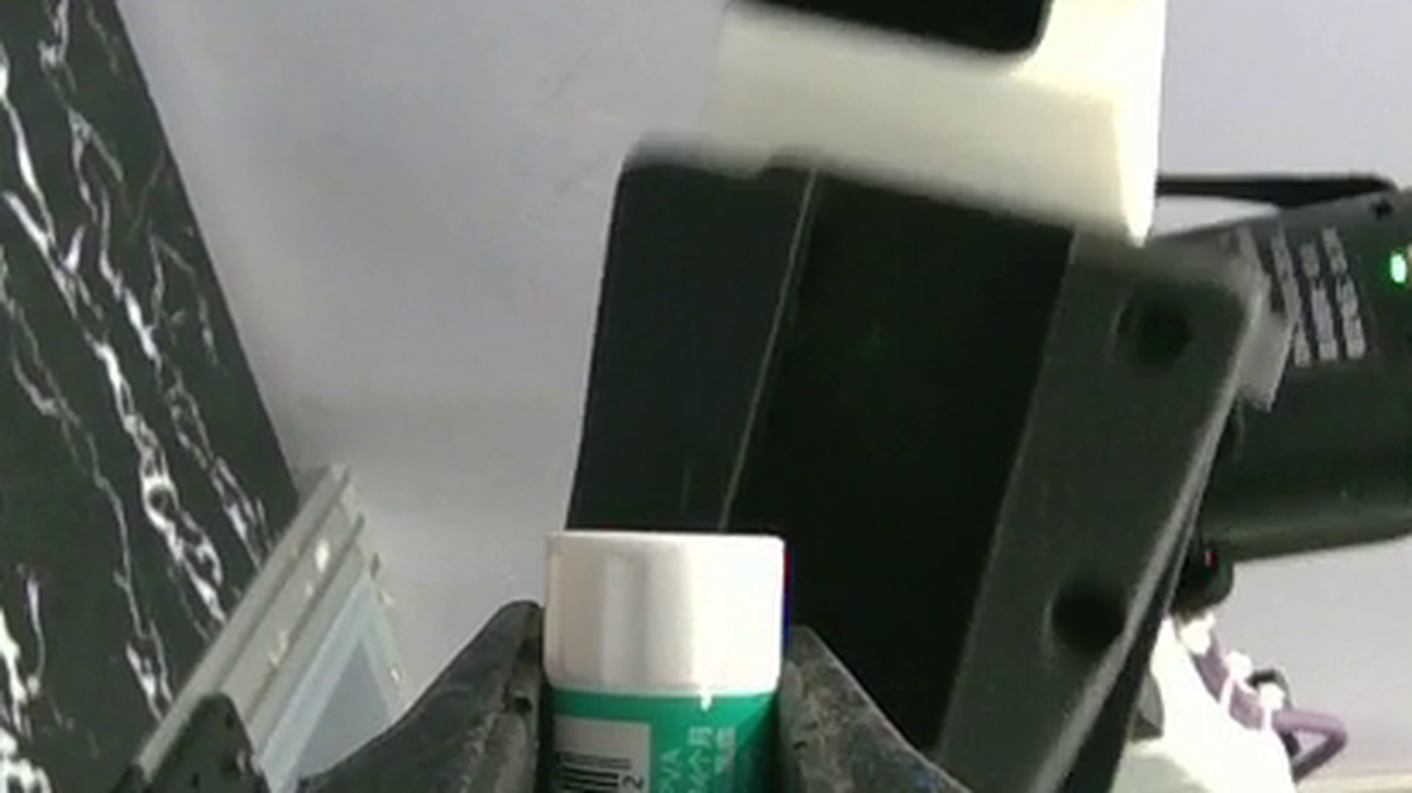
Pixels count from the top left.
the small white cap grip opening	0.5 inches
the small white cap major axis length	0.7 inches
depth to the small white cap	4.5 inches
